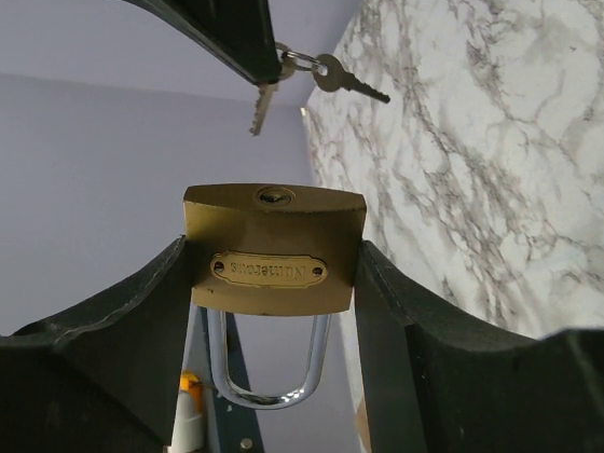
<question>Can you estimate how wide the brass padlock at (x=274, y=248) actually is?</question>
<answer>Probably around 5.4 centimetres.</answer>
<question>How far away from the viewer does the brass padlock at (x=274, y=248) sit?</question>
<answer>Its depth is about 13.1 centimetres.</answer>
